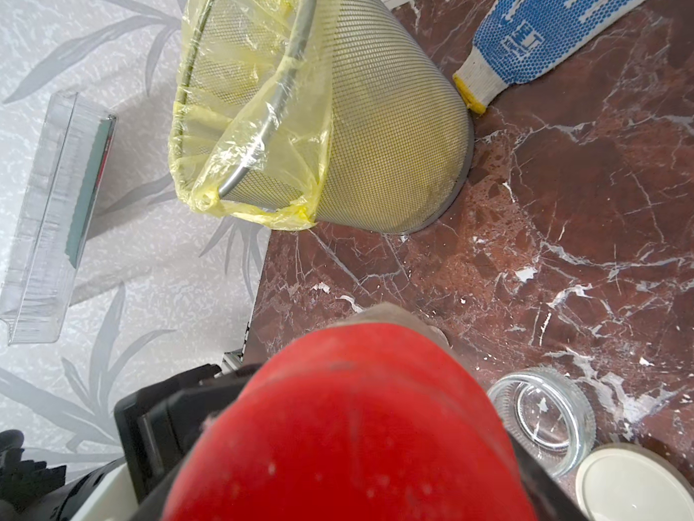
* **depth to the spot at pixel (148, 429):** 0.147 meters.
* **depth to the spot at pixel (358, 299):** 0.540 meters.
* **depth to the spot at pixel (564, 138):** 0.350 meters.
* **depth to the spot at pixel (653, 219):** 0.292 meters.
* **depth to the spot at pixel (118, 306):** 0.681 meters.
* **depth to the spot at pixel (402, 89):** 0.311 meters.
